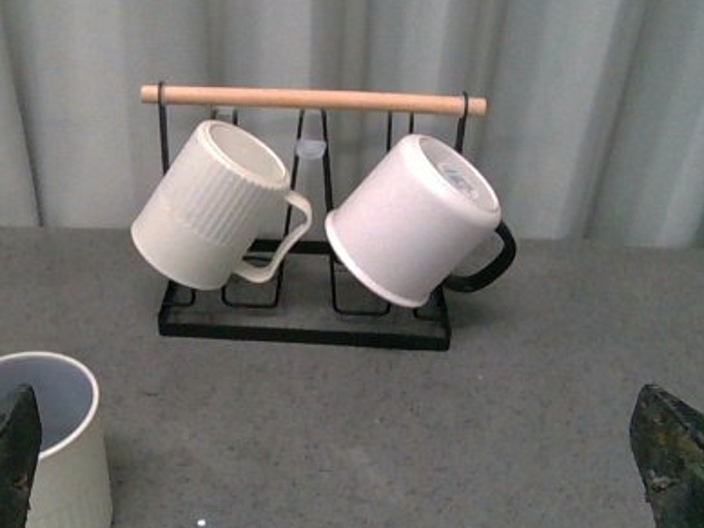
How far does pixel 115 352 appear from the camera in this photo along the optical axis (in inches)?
20.94

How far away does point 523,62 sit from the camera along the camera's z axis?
2.188 feet

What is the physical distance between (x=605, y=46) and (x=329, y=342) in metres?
0.346

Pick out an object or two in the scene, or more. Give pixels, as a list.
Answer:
- black wire rack (307, 316)

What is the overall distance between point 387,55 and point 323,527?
1.358ft

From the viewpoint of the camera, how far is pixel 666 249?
72.9 centimetres

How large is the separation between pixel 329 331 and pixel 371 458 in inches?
4.66

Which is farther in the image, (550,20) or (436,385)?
(550,20)

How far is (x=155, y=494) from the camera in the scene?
426mm

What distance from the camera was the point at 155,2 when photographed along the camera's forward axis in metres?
0.575

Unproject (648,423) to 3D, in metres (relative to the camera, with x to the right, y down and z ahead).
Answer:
(0.039, 0.021, 0.102)

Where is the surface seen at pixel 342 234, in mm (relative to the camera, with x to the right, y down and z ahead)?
(-8, -20, 502)

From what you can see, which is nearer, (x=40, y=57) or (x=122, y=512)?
(x=122, y=512)

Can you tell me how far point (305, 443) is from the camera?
47.4 centimetres

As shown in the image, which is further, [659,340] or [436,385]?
[659,340]

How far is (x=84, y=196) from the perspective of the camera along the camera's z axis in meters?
0.676

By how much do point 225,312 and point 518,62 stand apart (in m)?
0.346

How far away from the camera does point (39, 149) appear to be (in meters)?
0.654
